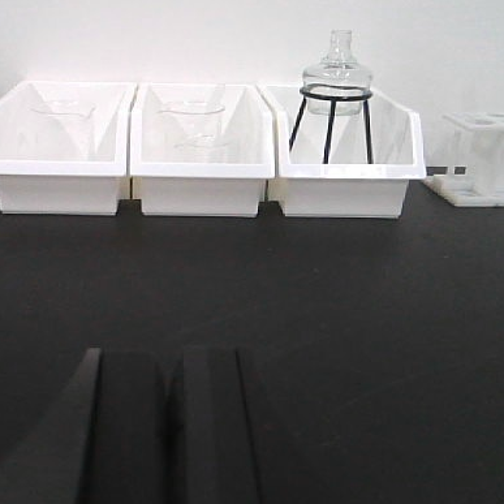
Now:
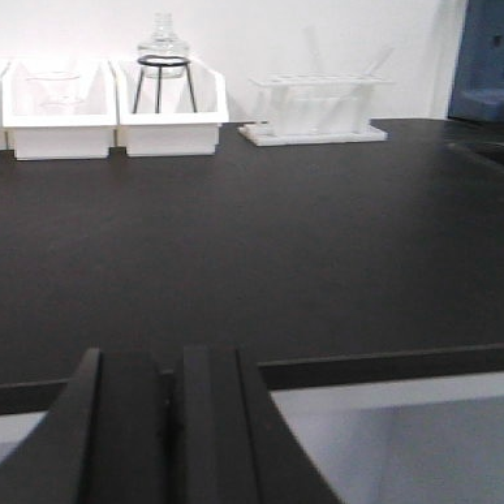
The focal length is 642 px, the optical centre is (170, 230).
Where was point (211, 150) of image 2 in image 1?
[395, 213]
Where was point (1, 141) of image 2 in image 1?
[125, 189]
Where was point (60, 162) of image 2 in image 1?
[197, 220]
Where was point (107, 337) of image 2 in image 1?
out of view
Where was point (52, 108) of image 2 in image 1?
[189, 150]
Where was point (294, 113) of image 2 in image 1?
out of view
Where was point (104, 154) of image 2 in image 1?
[253, 212]
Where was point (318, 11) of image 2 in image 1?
out of view
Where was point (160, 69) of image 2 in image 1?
[333, 104]
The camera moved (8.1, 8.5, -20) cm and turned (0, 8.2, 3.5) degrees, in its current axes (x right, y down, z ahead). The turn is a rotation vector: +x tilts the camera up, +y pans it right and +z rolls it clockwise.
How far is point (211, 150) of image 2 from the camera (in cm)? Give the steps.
Match in image 1: (395, 213)
Lens distortion: small
With the camera's turn undone = (395, 213) rotated by (0, -8.2, -3.5) degrees = (295, 203)
Disparity in x = 295 − 211 = 84 px
Pixels from centre = 295 − 170 = 125 px
Depth = (focal length × move right − pixels from centre × move ahead) / disparity = (642 × 8.1 − 125 × (-20)) / 84 = (5200.2 − (-2500)) / 84 = 7700.2 / 84 = 91.7 cm
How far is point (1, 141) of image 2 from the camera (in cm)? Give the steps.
Match in image 1: (125, 189)
Lens distortion: small
With the camera's turn undone = (125, 189) rotated by (0, -8.2, -3.5) degrees = (29, 194)
Disparity in y = 194 − 141 = 53 px
Pixels from centre = 194 − 230 = -36 px
Depth = (focal length × move down − pixels from centre × move ahead) / disparity = (642 × 8.5 − (-36) × (-20)) / 53 = (5457 − 720) / 53 = 4737 / 53 = 89.4 cm
